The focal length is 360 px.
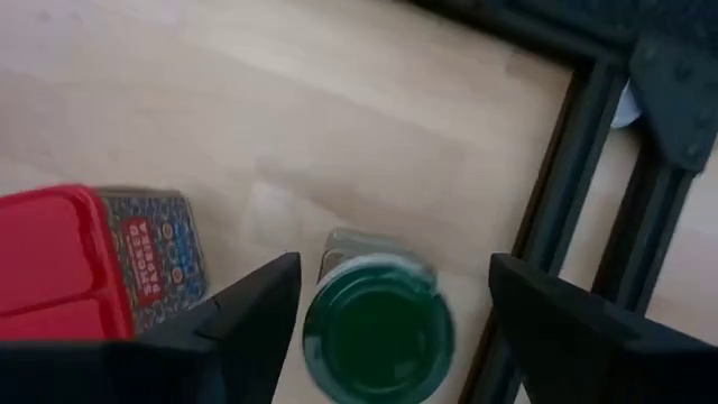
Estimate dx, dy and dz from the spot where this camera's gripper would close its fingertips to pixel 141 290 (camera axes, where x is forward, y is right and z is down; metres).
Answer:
(0.031, -0.095, 0.015)

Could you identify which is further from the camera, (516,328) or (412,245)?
(412,245)

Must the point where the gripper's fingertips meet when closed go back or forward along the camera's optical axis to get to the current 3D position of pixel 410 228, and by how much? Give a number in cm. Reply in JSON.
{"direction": "forward", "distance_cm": 9.9}

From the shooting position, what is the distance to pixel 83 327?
12.1 centimetres

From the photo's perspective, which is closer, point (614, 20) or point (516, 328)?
point (516, 328)

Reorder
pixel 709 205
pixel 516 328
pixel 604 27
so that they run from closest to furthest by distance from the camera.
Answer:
1. pixel 516 328
2. pixel 604 27
3. pixel 709 205

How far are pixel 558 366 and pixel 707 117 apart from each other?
203 mm

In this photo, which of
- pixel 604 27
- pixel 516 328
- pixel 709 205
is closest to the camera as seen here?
pixel 516 328

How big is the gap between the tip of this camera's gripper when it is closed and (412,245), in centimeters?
10.1

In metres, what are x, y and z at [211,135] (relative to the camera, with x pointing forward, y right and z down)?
(0.201, -0.082, -0.038)

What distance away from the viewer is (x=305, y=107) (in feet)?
0.666

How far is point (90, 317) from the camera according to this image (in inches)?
4.77

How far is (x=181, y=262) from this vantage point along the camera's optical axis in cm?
17.7

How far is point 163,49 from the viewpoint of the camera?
198 millimetres

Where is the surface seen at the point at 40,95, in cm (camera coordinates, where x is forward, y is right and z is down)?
(19.6, -17.4, -5.8)

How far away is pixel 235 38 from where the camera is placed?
0.657ft

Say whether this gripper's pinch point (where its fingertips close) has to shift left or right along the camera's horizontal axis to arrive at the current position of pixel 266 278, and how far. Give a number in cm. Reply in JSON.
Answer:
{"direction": "left", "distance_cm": 3.2}

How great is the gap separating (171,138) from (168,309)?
94 mm

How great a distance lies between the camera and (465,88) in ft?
0.680

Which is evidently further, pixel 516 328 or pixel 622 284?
pixel 622 284

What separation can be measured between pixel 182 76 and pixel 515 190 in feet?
0.653

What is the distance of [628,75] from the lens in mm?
192

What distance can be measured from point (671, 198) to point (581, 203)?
0.163ft

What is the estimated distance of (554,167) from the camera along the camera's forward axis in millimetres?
199

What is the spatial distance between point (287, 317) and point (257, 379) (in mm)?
20

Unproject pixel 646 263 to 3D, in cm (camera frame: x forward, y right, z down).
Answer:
(19.6, 15.7, 3.3)

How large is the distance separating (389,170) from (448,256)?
0.197 feet
